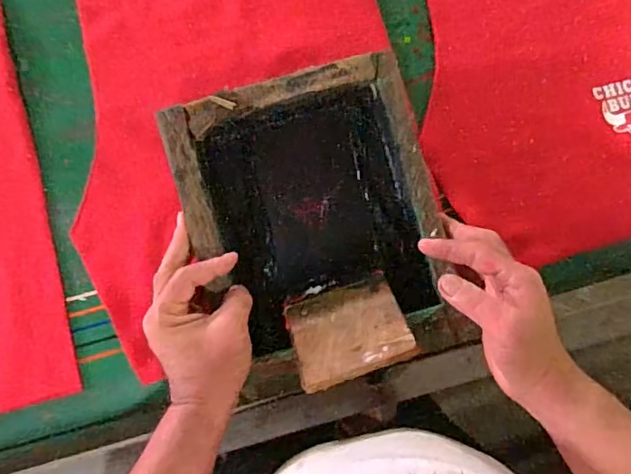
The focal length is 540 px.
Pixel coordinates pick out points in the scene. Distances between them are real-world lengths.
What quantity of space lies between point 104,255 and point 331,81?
281 mm

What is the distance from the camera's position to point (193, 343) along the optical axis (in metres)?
0.435

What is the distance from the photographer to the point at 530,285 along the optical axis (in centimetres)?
44.6

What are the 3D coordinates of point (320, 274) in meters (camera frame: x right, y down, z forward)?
(0.005, 0.037, 0.530)

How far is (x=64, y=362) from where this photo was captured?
1.741ft

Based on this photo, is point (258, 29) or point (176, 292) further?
point (258, 29)

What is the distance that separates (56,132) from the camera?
1.837 feet

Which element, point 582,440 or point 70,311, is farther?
point 70,311

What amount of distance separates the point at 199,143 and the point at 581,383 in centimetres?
38.0

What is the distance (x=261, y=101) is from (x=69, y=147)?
0.214 m

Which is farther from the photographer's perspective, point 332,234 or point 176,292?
point 332,234

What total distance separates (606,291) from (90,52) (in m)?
0.603

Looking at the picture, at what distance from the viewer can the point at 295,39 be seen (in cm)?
57.1

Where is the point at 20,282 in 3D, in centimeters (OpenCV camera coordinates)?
(-29.4, 4.6, 53.9)

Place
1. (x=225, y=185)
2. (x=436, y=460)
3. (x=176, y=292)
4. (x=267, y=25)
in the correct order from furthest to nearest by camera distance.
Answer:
(x=267, y=25)
(x=225, y=185)
(x=176, y=292)
(x=436, y=460)

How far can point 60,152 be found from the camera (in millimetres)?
557

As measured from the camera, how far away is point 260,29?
57.3cm

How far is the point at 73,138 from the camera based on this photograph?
56.0cm

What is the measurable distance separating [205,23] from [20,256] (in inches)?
12.11

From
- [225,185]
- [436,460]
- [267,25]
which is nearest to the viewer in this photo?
[436,460]

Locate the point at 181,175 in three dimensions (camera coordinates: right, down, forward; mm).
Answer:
(-122, -56, 490)

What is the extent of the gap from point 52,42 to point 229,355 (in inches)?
15.27

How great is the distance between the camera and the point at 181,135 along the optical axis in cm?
49.6
